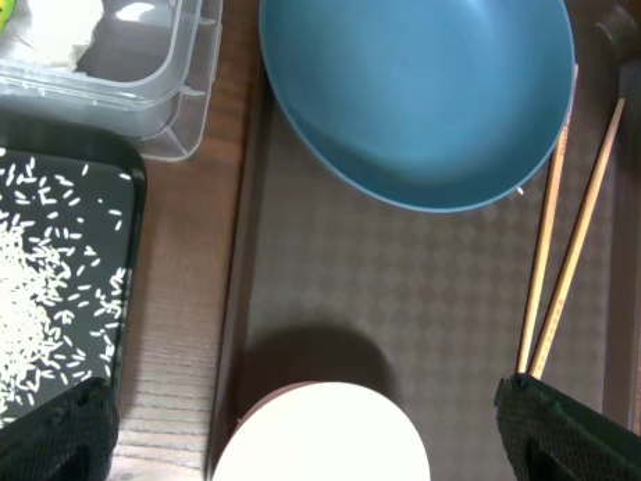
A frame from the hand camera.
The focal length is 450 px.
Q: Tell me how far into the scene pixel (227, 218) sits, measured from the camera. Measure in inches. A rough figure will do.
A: 11
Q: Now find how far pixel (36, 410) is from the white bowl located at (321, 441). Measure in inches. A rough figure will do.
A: 7
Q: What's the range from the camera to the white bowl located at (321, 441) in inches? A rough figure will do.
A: 9
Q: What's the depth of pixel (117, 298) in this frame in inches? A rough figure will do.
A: 10
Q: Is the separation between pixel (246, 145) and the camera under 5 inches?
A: No.
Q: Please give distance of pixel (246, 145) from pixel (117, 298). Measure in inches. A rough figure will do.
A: 5
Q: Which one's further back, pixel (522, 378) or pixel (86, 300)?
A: pixel (86, 300)
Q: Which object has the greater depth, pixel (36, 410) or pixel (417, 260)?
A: pixel (417, 260)
